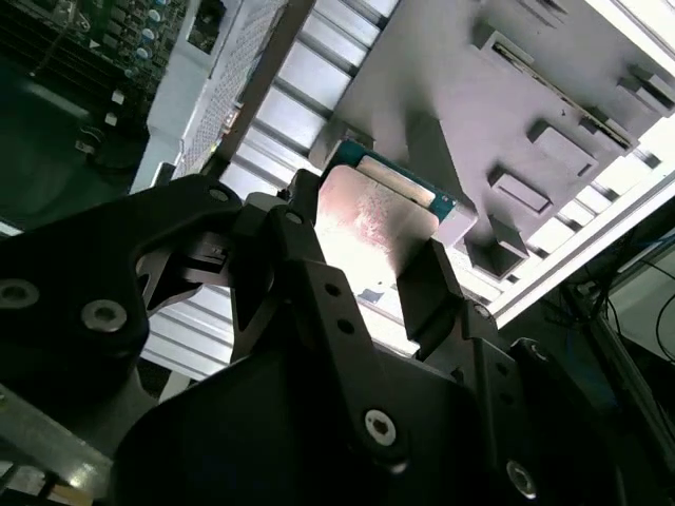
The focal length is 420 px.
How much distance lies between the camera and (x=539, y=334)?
1.573 m

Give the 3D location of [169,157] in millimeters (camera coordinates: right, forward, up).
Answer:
(-82, 205, 45)

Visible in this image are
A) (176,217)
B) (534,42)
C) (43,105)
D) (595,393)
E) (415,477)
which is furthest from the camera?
(595,393)

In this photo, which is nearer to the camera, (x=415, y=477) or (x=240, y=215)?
(x=415, y=477)

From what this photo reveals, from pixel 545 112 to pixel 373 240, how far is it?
25.0 cm

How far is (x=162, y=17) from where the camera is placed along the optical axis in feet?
0.950

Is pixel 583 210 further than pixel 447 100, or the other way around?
pixel 583 210

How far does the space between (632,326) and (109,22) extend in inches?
64.92

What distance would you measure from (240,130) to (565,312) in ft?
4.006

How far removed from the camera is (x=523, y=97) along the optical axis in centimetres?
31.8

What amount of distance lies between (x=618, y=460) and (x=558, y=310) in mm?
1385

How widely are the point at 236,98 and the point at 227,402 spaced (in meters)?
0.269

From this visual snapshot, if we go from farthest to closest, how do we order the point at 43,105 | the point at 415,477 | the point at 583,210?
the point at 583,210 > the point at 43,105 > the point at 415,477

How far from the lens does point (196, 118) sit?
0.185 metres

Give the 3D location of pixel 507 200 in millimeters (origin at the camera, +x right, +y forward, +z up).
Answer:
(153, 370, 43)

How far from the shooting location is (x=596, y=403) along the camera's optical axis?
180.5cm

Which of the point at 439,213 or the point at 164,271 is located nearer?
the point at 164,271

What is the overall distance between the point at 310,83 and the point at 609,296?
1.349 m

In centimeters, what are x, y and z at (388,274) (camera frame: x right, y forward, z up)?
(2.0, 15.9, -1.0)

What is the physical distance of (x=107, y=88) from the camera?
0.322 metres

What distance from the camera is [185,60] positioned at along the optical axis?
163 millimetres

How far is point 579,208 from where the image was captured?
377 mm

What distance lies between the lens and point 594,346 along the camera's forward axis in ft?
3.518
